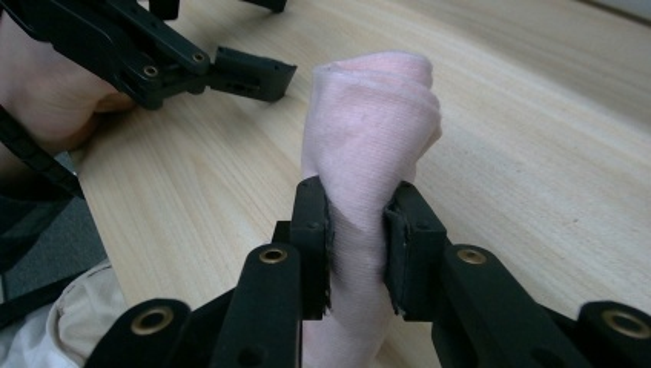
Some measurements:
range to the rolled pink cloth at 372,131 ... 8.2 cm
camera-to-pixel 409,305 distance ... 7.5 cm
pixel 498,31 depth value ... 15.9 cm
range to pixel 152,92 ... 13.9 cm
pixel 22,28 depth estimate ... 13.4 cm
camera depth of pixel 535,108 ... 13.8 cm
